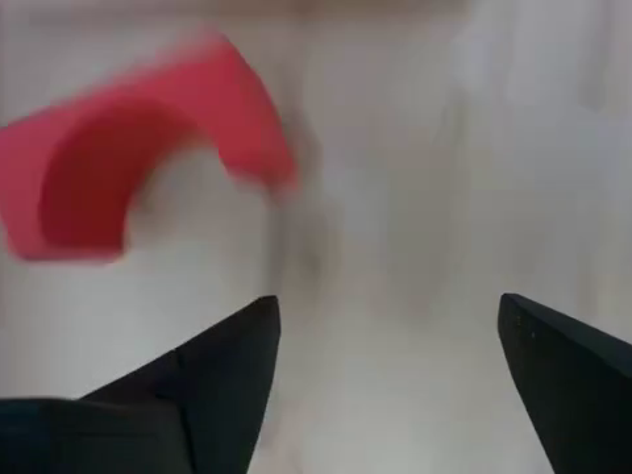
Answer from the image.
measured depth of the spot at x=140, y=320: 5.5 in
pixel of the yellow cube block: not visible
red block visible: true
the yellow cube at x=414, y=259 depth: not in this picture
